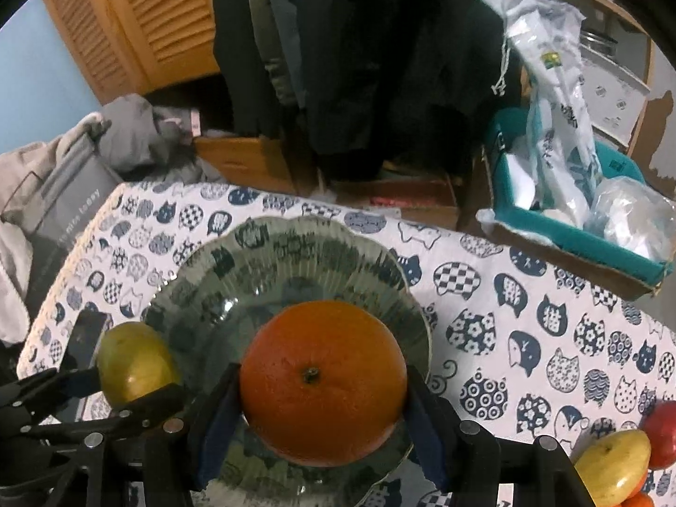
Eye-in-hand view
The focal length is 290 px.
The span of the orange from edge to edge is 0.061 meters.
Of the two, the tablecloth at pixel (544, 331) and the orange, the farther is the tablecloth.
